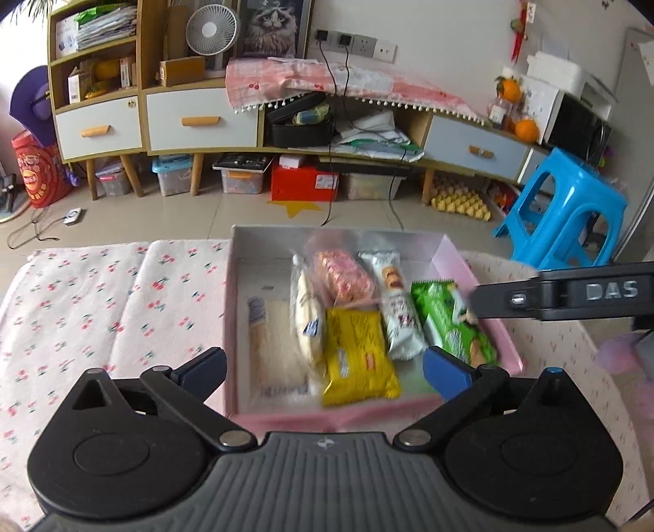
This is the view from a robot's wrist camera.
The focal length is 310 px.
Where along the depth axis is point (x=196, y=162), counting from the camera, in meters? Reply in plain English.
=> About 0.921 meters from the camera.
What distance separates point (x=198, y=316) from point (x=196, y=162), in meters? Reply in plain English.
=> Around 0.842 meters.
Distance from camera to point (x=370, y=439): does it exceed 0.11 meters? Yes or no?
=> No.
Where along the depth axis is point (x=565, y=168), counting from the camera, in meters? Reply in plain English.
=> Around 0.698 meters.
